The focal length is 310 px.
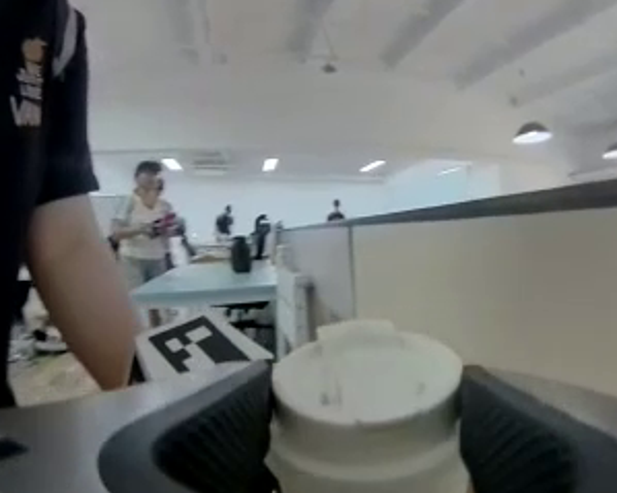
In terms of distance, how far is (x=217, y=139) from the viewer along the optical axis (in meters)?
4.43

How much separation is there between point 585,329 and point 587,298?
3.3cm

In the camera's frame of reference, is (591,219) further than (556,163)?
No

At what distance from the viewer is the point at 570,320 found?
0.25m

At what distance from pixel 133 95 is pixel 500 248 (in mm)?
5186

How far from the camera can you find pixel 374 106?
450.6cm

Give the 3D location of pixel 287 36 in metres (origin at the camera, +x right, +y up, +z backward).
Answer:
(-0.354, 2.677, -3.509)

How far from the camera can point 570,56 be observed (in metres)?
2.97

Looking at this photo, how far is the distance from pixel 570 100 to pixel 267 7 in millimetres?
4956

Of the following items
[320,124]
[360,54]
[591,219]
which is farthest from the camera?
[320,124]

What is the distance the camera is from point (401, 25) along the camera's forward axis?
10.865ft

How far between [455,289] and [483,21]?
14.123 ft

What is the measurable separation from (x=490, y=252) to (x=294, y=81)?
4.64 metres

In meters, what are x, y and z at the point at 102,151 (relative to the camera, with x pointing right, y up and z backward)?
(-3.190, 1.353, -4.330)

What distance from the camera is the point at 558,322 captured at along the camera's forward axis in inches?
10.43

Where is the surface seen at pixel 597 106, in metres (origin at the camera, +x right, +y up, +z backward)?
(4.824, 2.329, -3.534)

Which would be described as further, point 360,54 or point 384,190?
point 384,190

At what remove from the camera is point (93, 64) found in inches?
144.41

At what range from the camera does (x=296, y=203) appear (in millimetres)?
5612

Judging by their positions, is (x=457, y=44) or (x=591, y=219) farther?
(x=457, y=44)

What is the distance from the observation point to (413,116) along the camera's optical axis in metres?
4.61

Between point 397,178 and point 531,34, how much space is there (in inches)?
131.65

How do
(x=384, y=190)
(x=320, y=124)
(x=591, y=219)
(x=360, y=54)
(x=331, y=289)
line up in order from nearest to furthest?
(x=591, y=219) < (x=331, y=289) < (x=360, y=54) < (x=320, y=124) < (x=384, y=190)
